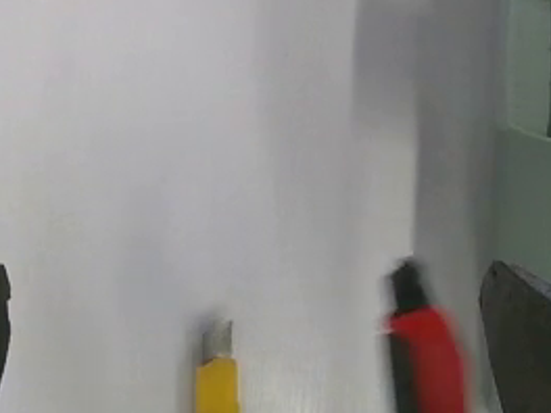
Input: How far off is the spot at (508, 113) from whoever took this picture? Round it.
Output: Somewhere near 43cm.
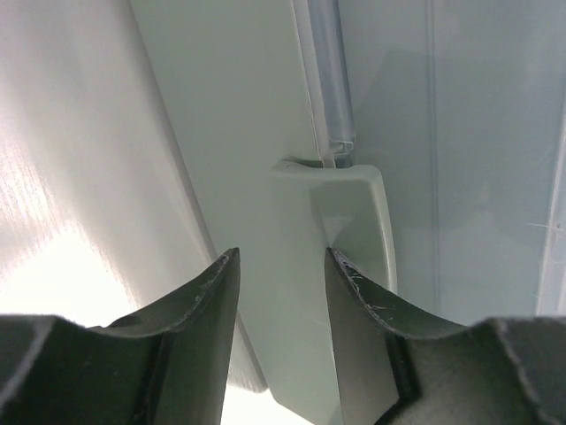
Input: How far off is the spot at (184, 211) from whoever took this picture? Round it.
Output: Somewhere near 22cm.
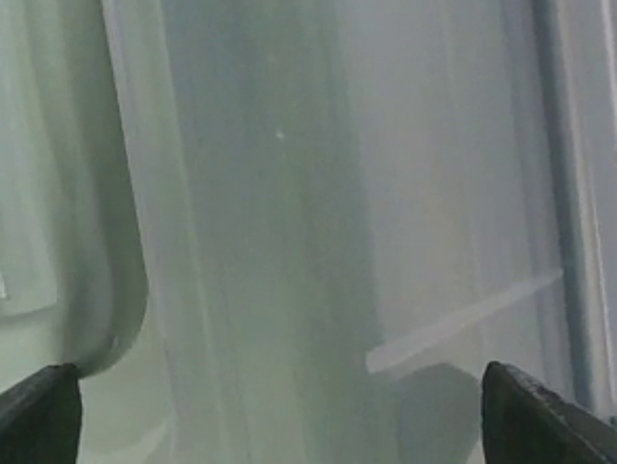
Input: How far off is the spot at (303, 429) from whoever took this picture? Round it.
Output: Somewhere near 15cm.
